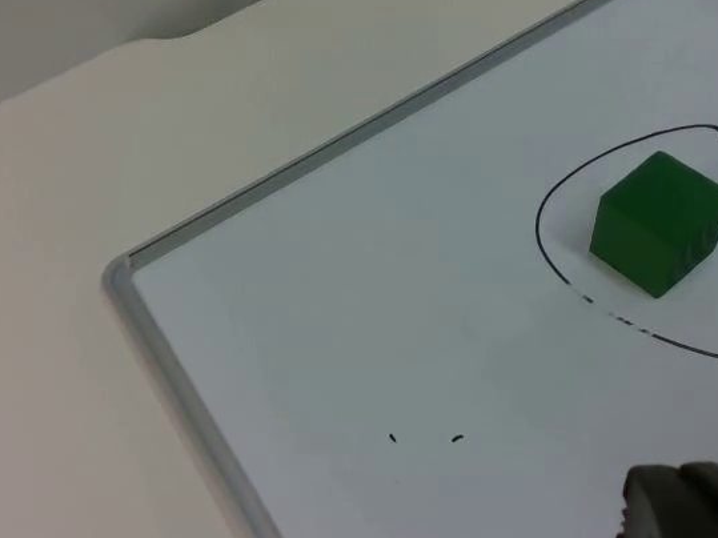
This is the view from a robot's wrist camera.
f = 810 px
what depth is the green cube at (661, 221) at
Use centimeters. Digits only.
42.9

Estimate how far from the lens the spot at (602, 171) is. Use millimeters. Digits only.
520

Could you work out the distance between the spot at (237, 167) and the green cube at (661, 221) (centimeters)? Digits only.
28.3

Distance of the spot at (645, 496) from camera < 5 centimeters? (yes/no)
No

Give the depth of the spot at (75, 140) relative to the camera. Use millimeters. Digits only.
608

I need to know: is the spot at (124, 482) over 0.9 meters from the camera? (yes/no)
No

